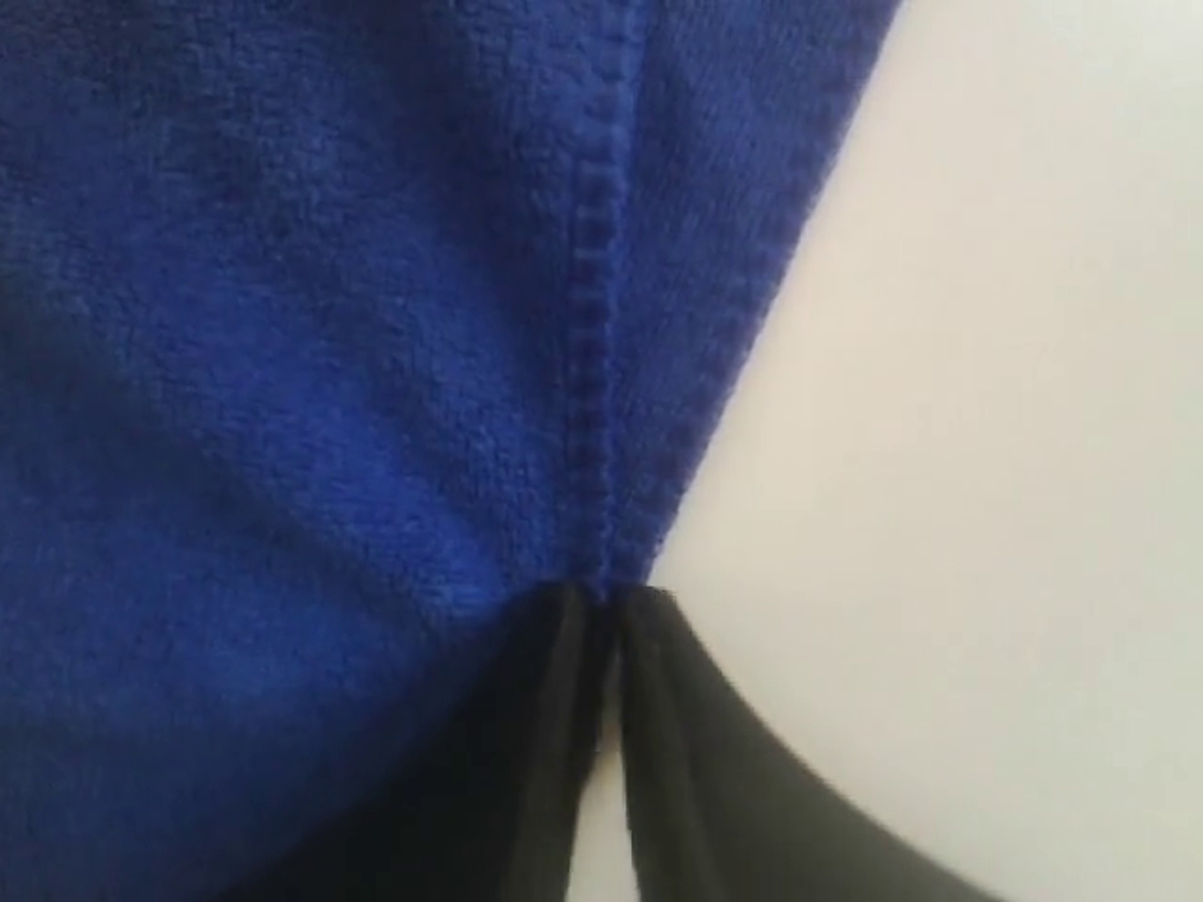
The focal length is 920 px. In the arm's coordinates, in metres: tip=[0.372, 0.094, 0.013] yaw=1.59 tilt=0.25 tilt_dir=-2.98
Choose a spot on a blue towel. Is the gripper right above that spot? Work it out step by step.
Blue towel: pixel (386, 292)
Where the gripper would land: (595, 656)
Offset right in the picture ≈ -0.027 m
Offset up in the picture ≈ 0.047 m
Picture right, in the arm's axes = (cos(yaw), sin(yaw)) = (cos(1.59), sin(1.59)) = (-0.019, 1.000)
Picture up, in the arm's axes = (-sin(yaw), cos(yaw)) = (-1.000, -0.019)
Move = offset right × picture right + offset up × picture up = -0.027 × (-0.019, 1.000) + 0.047 × (-1.000, -0.019) = (-0.046, -0.028) m
Goal = tip + move = (0.372, 0.094) + (-0.046, -0.028) = (0.326, 0.066) m
Distance to move = √((-0.046)² + (-0.028)²) = 0.054 m
Lined up (within 0.02 m)? 0.054 ≥ 0.02, so no
